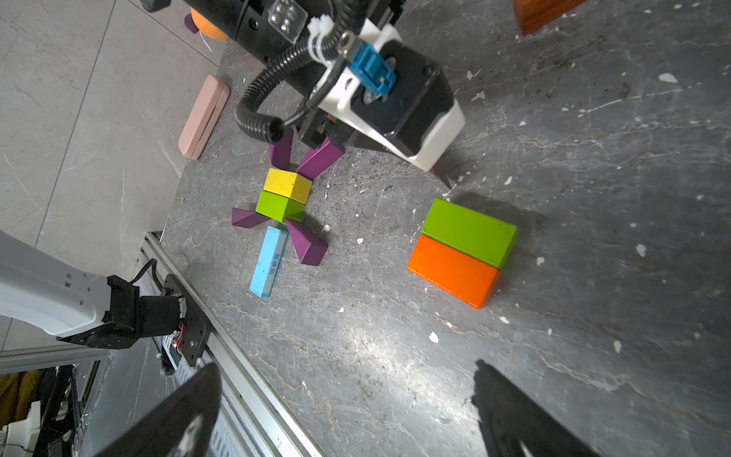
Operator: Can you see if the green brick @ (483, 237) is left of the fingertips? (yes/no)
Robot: no
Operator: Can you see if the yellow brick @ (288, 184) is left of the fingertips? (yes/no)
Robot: yes
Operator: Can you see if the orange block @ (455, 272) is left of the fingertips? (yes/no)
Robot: no
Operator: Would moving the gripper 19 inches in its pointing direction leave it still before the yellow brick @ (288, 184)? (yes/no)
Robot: no
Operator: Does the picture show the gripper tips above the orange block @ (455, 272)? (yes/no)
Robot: No.
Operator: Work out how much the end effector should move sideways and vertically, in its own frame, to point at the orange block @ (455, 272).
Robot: Move the gripper 7.4 centimetres to the right and 2.2 centimetres down.
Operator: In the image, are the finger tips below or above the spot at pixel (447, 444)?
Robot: The finger tips appear above the spot at pixel (447, 444) in the image.
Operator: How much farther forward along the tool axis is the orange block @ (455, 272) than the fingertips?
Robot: Around 9.3 centimetres to go.
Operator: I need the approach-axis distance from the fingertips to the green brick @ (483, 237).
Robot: 9.8 centimetres along the approach axis.
